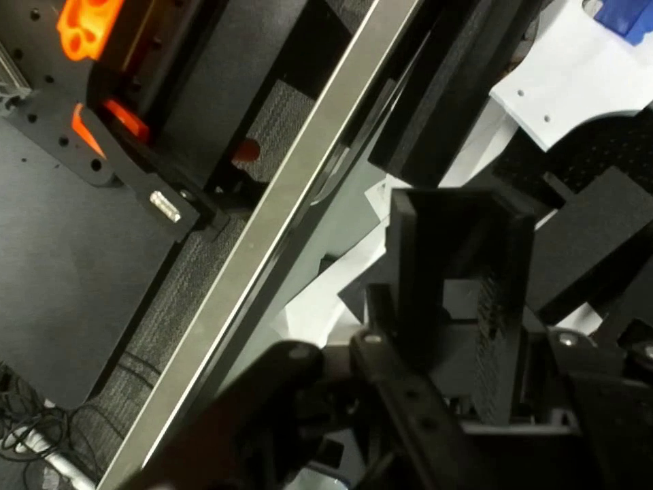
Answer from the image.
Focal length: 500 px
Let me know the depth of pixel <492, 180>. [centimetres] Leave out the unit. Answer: 26.9
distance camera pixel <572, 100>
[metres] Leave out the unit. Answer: 0.237
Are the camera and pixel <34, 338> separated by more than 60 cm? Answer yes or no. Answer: no
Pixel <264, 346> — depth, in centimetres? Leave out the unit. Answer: 32.0
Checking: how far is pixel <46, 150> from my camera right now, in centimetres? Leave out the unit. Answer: 30.4
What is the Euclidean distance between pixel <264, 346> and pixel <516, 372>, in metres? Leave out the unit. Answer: 0.210
